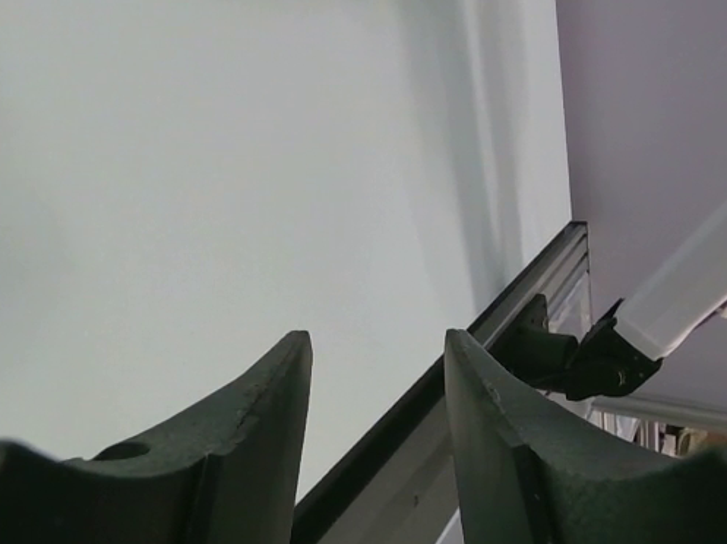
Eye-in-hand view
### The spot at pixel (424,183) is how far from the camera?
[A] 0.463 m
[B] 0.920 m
A

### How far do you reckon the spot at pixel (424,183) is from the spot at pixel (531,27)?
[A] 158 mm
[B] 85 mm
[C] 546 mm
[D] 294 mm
D

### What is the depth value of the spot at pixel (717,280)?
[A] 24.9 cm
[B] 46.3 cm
B

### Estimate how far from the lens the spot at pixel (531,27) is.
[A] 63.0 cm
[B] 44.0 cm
A

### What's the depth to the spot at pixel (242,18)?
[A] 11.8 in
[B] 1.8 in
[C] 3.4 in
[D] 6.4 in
A

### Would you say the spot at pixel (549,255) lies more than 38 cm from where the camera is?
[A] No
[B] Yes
B

